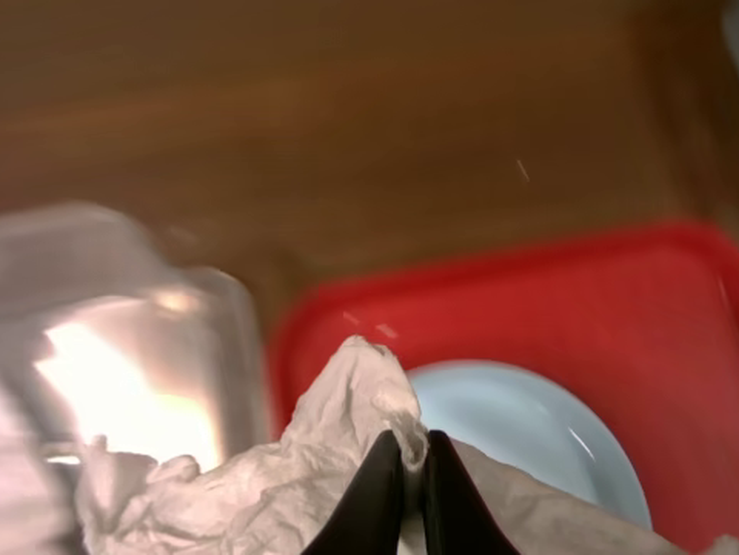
In this picture, how far from the camera is the spot at (x=63, y=509)? Answer in a sentence. Answer: The camera depth at the spot at (x=63, y=509) is 0.272 m.
In this picture, how far from the camera is the spot at (x=411, y=178)? Answer in a sentence. Answer: The camera depth at the spot at (x=411, y=178) is 0.315 m.
In this picture, how far from the camera is the spot at (x=219, y=363)? Answer in a sentence. Answer: The camera depth at the spot at (x=219, y=363) is 0.292 m.
In this picture, how far from the camera is the spot at (x=194, y=279)? Answer in a sentence. Answer: The camera depth at the spot at (x=194, y=279) is 0.304 m.
In this picture, how far from the camera is the spot at (x=451, y=128)? Answer in a sentence. Answer: The camera depth at the spot at (x=451, y=128) is 0.321 m.
In this picture, how far from the camera is the spot at (x=622, y=76)? Answer in a sentence. Answer: The camera depth at the spot at (x=622, y=76) is 0.322 m.
